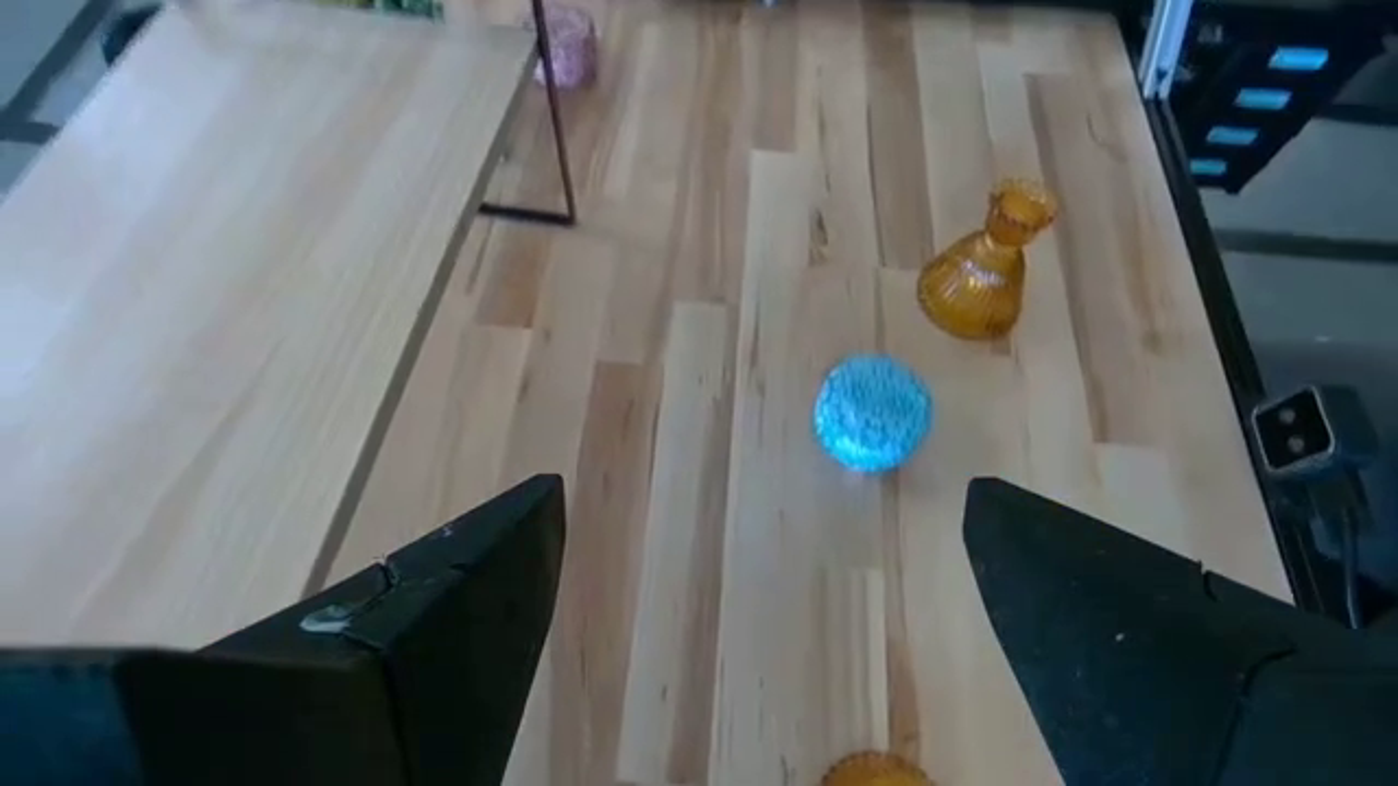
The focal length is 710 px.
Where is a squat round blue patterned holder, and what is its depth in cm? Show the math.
Pixel: (870, 415)
Edge pixels: (839, 461), (903, 365)
Span in the image = √((903 − 839)² + (461 − 365)²) = 115 px
Real span ≈ 6.7 cm
Distance = focal length × real span ÷ span in the image = 710 × 6.7 ÷ 115 = 41.4 cm
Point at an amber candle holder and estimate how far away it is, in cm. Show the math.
Pixel: (973, 274)
Edge pixels: (942, 326), (1053, 201)
Span in the image = √((1053 − 942)² + (326 − 201)²) = 167 px
Real span ≈ 10.1 cm
Distance = focal length × real span ÷ span in the image = 710 × 10.1 ÷ 167 = 42.9 cm
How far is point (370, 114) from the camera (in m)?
0.33
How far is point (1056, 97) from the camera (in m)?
0.58
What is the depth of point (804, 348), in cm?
46.0
